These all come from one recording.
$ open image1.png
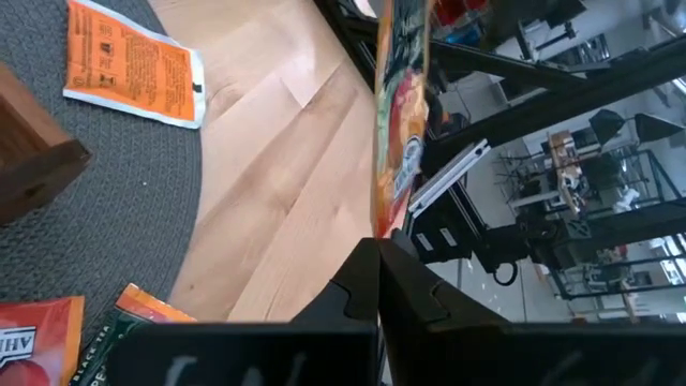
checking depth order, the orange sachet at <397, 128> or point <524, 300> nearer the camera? the orange sachet at <397, 128>
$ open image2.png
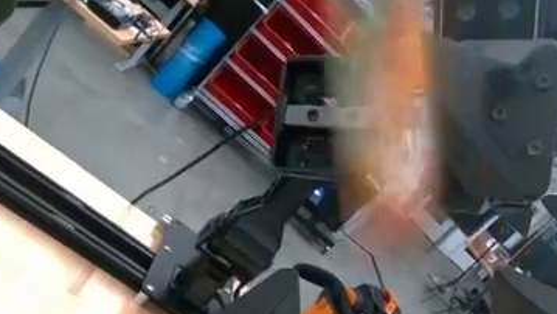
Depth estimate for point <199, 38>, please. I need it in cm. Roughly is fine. 436 centimeters
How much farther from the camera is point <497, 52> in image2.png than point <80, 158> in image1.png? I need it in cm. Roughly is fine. 5 centimeters
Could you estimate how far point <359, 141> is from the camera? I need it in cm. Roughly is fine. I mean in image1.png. 42 centimeters
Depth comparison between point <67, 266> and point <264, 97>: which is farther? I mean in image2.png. point <264, 97>
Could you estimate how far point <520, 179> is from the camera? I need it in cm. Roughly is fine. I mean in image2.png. 17 centimeters
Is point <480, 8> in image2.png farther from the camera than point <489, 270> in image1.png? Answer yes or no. no
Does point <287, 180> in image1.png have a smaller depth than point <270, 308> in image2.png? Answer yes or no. no
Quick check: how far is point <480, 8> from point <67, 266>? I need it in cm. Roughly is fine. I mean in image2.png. 53 centimeters
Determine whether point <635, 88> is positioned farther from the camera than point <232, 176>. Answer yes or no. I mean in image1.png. yes
